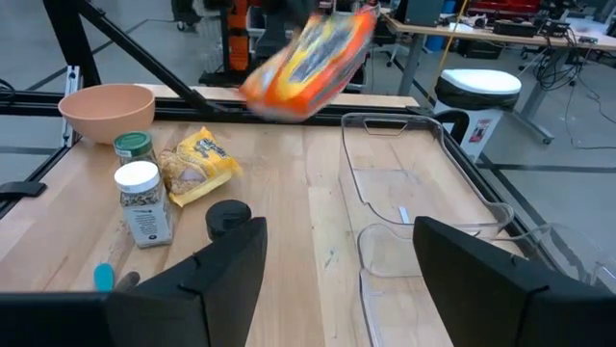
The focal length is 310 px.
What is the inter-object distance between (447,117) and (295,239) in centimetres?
47.9

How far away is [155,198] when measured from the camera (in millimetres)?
359

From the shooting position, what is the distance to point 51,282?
348 mm

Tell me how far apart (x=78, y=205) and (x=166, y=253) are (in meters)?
0.168

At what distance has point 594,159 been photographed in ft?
7.793

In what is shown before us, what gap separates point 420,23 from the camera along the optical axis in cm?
204.6

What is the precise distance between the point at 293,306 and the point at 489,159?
2347 millimetres

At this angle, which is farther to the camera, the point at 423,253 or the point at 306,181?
the point at 306,181

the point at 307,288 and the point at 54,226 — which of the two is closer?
the point at 307,288

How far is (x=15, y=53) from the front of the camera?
290.4 cm

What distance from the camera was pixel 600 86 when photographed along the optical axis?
367.3 cm

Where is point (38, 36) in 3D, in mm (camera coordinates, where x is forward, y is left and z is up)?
(3308, 2915, 1486)

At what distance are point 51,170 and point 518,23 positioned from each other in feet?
8.794

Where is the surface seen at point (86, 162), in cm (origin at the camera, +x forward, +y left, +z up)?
(52.5, 38.1, 2.1)

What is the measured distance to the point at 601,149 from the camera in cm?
251.2

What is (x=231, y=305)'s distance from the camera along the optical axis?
0.238 feet

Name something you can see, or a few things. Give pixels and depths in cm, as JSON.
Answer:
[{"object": "wooden table", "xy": [289, 193], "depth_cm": 50.6}, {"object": "packet", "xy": [310, 60], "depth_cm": 28.2}, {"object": "pink bowl", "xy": [106, 108], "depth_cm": 58.3}]
